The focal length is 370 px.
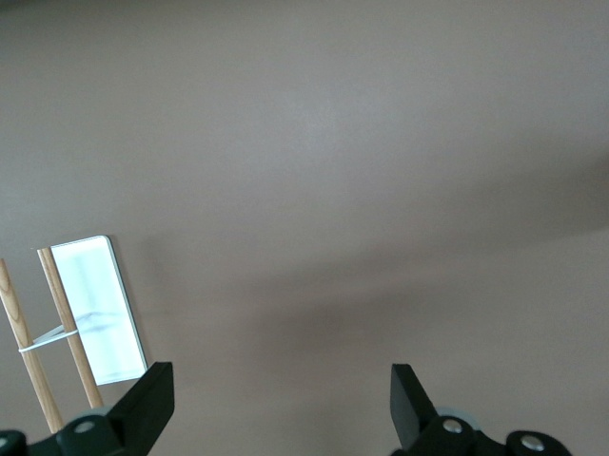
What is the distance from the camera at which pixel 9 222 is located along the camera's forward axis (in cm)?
57.8

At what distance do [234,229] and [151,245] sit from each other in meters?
0.134

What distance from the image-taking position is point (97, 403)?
1.702 feet

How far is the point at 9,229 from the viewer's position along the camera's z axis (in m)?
0.580

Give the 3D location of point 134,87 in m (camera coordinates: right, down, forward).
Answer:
(-0.253, -0.212, 0.536)

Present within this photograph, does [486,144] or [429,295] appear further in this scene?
[429,295]

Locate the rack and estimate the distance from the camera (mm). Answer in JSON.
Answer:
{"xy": [70, 324], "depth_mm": 515}

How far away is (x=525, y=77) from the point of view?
500 millimetres

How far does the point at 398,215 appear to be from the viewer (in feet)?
1.764

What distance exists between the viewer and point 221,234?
1.832ft

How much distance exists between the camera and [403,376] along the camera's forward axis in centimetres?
13.5

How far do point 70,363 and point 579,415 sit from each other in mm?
812

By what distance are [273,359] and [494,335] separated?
0.340 meters

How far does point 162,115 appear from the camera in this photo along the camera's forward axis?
0.539 meters

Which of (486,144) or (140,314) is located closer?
(486,144)

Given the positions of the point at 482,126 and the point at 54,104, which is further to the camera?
the point at 54,104

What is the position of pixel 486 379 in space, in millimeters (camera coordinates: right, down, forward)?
(276, 228, 564)

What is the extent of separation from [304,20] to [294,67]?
0.065 meters
